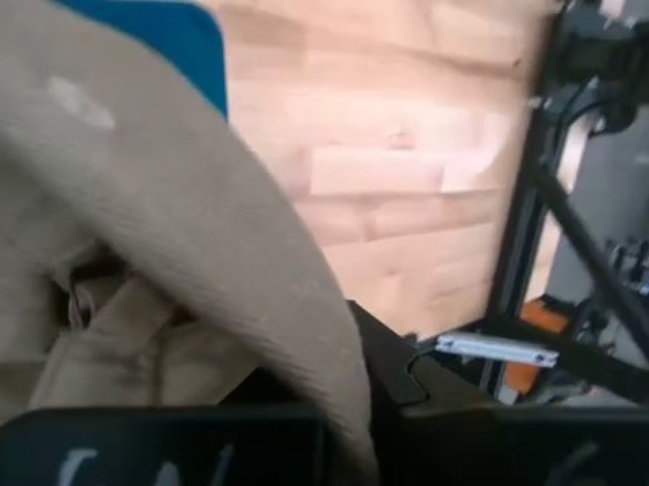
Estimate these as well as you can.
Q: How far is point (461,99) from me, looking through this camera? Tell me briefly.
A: Looking through the camera, point (461,99) is about 0.498 m away.
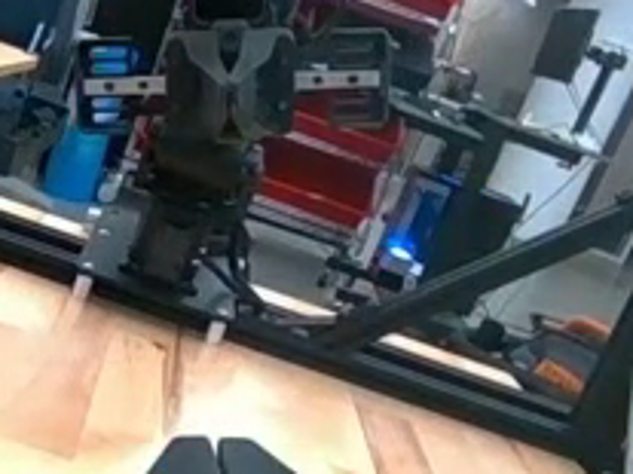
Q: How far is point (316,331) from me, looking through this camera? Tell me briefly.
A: Looking through the camera, point (316,331) is about 0.793 m away.
